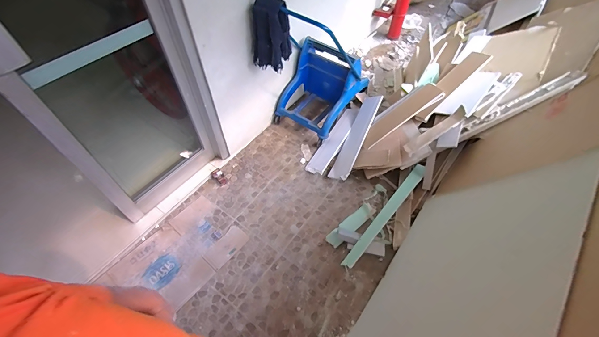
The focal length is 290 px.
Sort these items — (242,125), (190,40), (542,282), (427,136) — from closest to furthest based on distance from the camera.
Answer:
1. (542,282)
2. (190,40)
3. (427,136)
4. (242,125)

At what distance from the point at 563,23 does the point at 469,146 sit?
1025 mm

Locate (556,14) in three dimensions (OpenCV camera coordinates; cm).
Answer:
(169.8, -101.4, 190.4)

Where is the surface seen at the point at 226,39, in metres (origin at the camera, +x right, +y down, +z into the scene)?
(-0.360, -0.640, 1.431)

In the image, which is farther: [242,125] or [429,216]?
[242,125]

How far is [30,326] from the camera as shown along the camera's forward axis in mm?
191

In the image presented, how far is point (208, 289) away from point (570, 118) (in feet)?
5.680

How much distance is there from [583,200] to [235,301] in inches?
53.90

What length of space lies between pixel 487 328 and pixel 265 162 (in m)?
1.424

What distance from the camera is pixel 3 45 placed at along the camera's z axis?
2.971 ft

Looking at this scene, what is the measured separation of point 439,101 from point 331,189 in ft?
2.726

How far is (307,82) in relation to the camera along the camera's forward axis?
2.137m

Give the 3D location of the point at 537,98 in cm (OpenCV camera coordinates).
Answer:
(128.1, -37.4, 155.3)

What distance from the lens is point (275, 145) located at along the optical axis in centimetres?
201.5

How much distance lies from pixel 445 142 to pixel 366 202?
1.855 ft

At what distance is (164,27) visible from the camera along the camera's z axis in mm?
1228

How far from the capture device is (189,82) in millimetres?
1435

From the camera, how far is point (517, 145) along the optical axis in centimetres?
133.0

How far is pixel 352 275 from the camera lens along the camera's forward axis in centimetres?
148.7

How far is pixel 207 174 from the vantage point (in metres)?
1.821

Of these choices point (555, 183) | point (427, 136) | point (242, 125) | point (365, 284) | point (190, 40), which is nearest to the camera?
point (555, 183)

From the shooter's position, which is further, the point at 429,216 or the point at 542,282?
the point at 429,216

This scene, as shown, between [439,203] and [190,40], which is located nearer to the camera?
[190,40]
